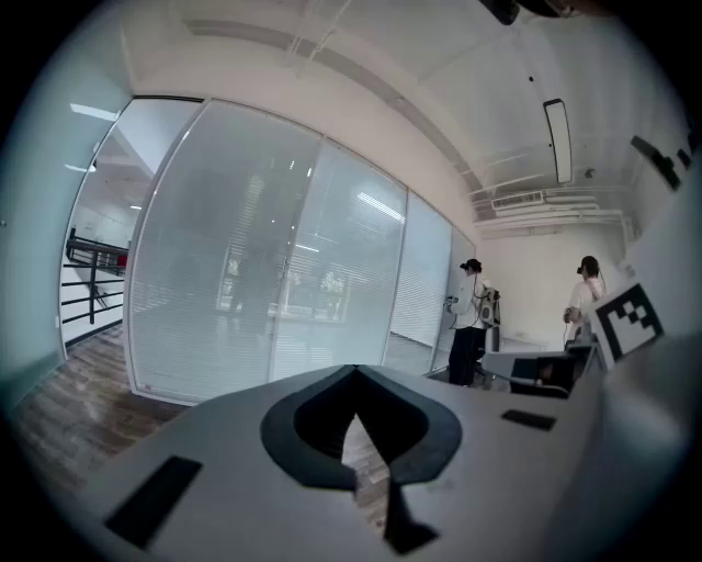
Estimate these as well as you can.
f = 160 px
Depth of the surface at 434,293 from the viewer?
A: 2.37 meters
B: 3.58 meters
A
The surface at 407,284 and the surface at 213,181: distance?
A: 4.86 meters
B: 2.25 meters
B
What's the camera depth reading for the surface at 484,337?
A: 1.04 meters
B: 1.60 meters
B
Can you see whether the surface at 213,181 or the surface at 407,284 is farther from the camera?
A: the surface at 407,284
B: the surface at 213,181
A
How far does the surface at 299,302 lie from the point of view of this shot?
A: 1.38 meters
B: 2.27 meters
A
